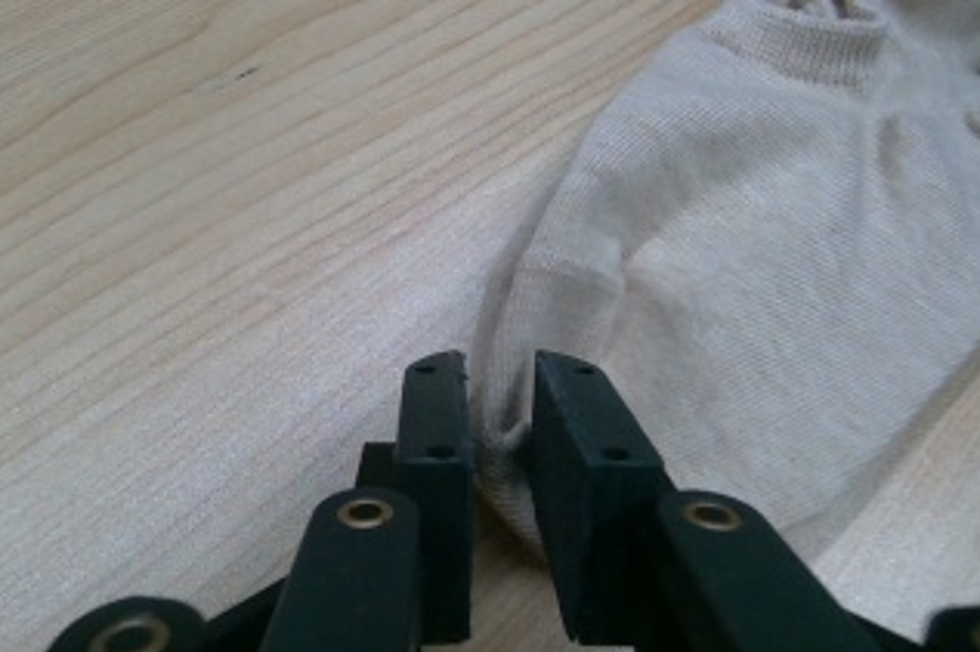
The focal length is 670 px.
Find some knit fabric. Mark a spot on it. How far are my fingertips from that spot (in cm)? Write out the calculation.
Where the fingertips would meet: pixel (493, 409), depth ≈ 11.2 cm
Knit fabric: pixel (796, 239), depth ≈ 11.6 cm
Ahead = object depth − fingertip depth = 11.6 − 11.2 = 0.4 cm
Right of the fingertips ≈ 5.3 cm
Down from the fingertips ≈ -3.0 cm
Distance = √(ahead² + right² + down²) = √(0.4² + 5.3² + (-3.0)²) = 6.1 cm
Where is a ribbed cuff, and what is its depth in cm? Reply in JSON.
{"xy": [820, 50], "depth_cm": 14.4}
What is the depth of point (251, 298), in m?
0.132
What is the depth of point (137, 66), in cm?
15.9
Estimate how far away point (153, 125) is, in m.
0.151
